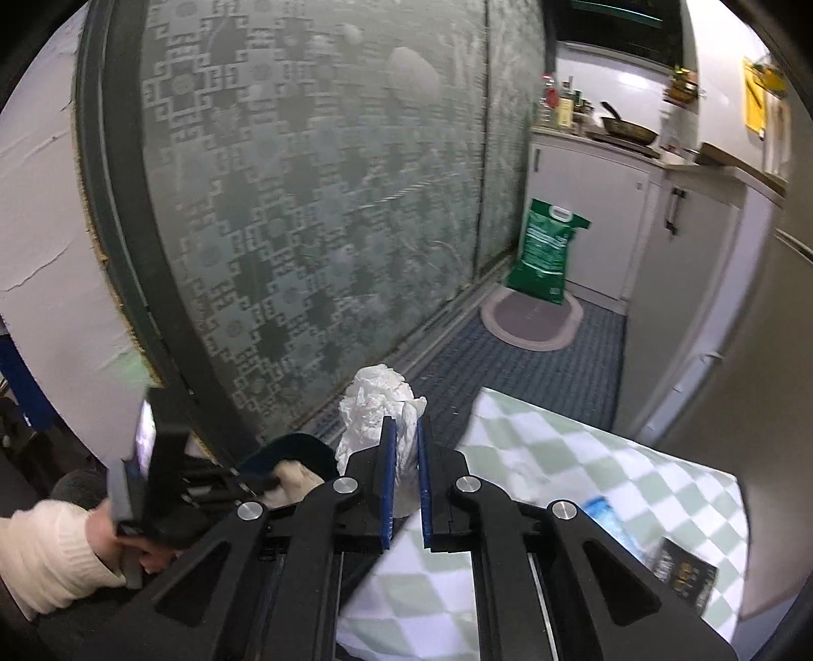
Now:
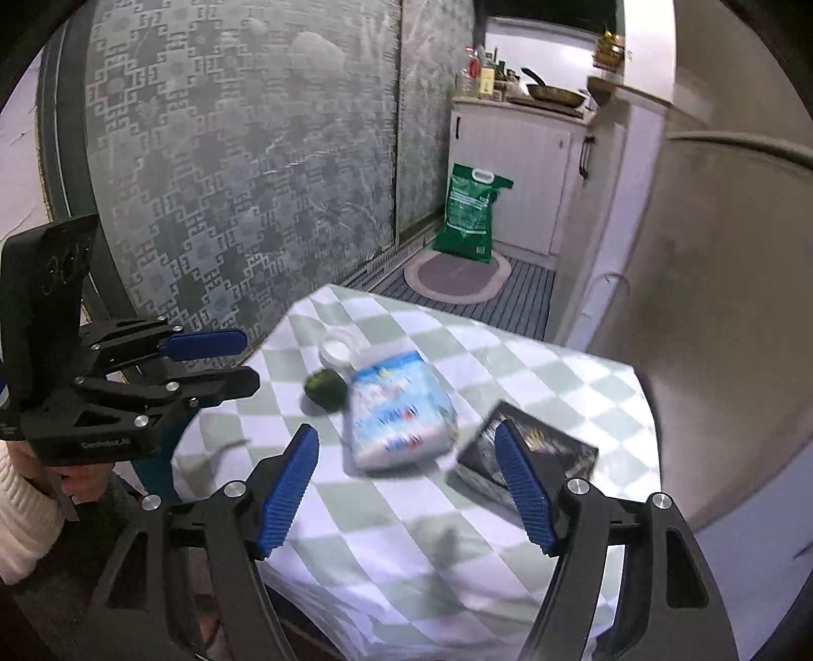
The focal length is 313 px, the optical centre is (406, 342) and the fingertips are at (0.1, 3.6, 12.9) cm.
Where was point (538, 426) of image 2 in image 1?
[685, 558]
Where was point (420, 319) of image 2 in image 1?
[588, 442]
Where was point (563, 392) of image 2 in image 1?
[694, 514]
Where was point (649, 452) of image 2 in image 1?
[741, 559]
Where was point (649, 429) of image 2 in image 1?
[744, 539]
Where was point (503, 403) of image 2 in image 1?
[666, 540]
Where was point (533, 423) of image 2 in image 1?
[682, 556]
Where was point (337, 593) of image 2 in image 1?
out of view
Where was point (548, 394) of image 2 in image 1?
[685, 517]
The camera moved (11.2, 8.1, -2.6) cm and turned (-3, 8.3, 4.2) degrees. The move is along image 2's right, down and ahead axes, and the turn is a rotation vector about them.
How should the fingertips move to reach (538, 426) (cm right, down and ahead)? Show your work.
Match in image 1: (685, 558)
Lens distortion: too large to triangulate
Depth ≈ 16.7 cm
Right of the camera ≈ 7.8 cm
Down from the camera ≈ 4.9 cm
From the fingertips = (right, down, depth) − fingertips = (7.8, 4.9, 16.7) − (0.1, 3.6, 12.9) = (7.7, 1.3, 3.8) cm
Between the fingers? no
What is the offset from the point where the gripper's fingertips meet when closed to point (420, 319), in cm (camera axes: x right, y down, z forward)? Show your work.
Match in image 1: (588, 442)
Lens distortion: too large to triangulate
Depth ≈ 26.5 cm
Right of the camera = (x − centre x) × depth / focal length = (420 − 406) × 26.5 / 313 = 1.2 cm
Down from the camera = (y − centre y) × depth / focal length = (319 − 342) × 26.5 / 313 = -1.9 cm
From the fingertips = (right, down, depth) − fingertips = (1.2, -1.9, 26.5) − (0.1, 3.6, 12.9) = (1.1, -5.5, 13.6) cm
Between the fingers? no
